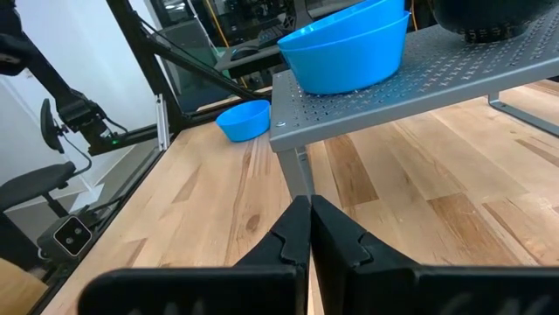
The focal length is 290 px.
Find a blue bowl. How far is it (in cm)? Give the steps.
Position in the image: (342, 66)
Edges: (296, 77), (404, 43)
Apparent size = √((404 - 296)² + (77 - 43)²) = 113 px
Actual size ≈ 9.7 cm
Depth = focal length · actual size / apparent size = 290 · 9.7 / 113 = 24.9 cm
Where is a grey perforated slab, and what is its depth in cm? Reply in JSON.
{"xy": [452, 70], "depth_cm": 23.0}
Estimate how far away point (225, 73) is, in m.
1.12
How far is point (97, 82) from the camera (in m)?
2.37
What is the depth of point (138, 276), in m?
0.04
